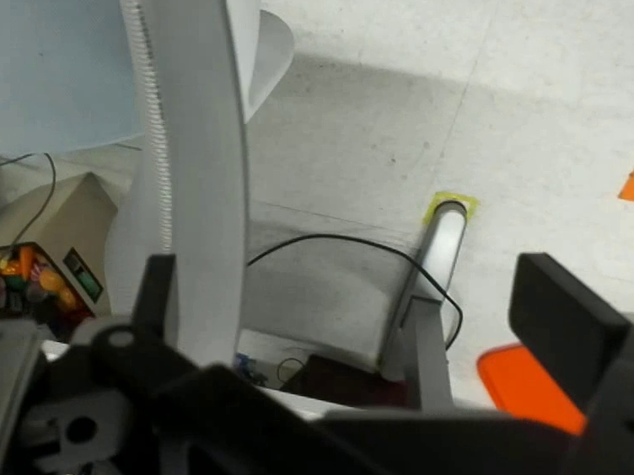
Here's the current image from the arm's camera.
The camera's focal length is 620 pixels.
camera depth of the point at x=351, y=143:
50.0in
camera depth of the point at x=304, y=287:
58.5in
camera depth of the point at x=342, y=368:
61.5in
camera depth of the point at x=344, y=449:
3.1in
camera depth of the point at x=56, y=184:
53.6in
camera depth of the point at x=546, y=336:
6.1in
